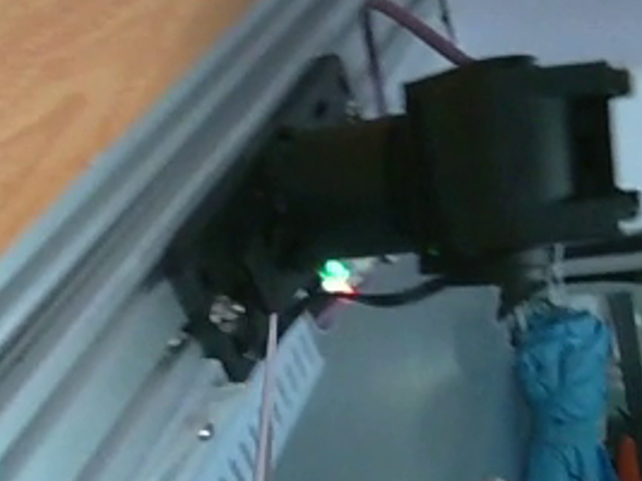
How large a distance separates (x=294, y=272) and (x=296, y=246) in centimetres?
1.3

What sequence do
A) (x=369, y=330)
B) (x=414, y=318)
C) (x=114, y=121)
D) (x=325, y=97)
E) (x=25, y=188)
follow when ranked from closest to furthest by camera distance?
(x=25, y=188), (x=114, y=121), (x=325, y=97), (x=369, y=330), (x=414, y=318)

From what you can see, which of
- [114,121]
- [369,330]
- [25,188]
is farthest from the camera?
[369,330]

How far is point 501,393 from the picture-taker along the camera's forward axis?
759mm

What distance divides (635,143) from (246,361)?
0.17 metres

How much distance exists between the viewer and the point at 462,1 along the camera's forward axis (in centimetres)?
71.7

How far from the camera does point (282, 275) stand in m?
0.42

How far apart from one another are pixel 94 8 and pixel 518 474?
0.57 m

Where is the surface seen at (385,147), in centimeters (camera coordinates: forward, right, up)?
(40.6, 2.6, 3.7)

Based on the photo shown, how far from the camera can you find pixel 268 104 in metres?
0.46

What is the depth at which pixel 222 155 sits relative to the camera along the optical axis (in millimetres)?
413

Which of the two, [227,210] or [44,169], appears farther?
[227,210]

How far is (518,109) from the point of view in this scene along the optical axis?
36.1cm

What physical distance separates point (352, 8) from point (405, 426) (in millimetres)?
249

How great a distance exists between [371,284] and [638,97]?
19.8 cm

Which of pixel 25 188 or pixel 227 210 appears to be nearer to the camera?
pixel 25 188

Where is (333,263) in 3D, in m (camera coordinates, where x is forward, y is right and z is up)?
(0.463, 0.005, -0.012)

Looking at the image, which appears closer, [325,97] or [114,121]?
[114,121]

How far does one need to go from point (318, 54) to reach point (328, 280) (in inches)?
4.98

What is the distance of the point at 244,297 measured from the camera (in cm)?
40.1

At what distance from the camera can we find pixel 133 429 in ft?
1.11

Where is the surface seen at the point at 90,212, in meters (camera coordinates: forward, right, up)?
(0.335, -0.083, 0.010)

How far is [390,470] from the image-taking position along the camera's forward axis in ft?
1.80
